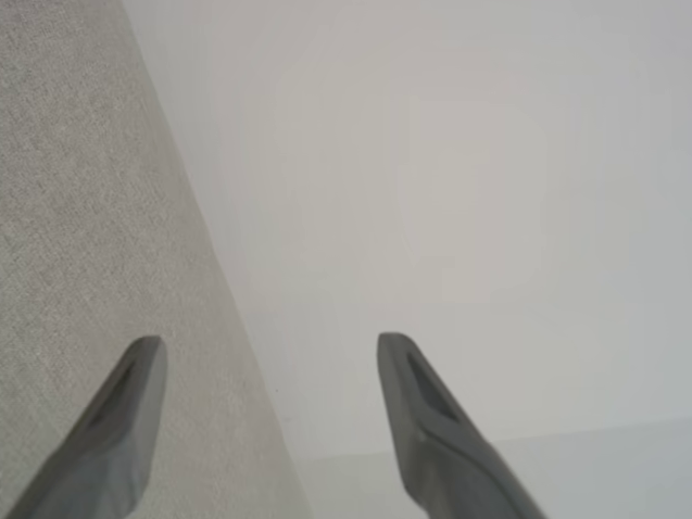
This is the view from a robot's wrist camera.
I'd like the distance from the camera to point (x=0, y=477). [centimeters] approximately 16.4 centimetres
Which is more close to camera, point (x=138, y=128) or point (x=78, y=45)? point (x=78, y=45)
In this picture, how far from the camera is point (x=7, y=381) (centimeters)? approximately 17.3 centimetres
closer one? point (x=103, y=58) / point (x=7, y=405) point (x=7, y=405)
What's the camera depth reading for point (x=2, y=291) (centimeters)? approximately 17.7 centimetres
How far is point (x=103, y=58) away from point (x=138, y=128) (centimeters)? approximately 4.4 centimetres
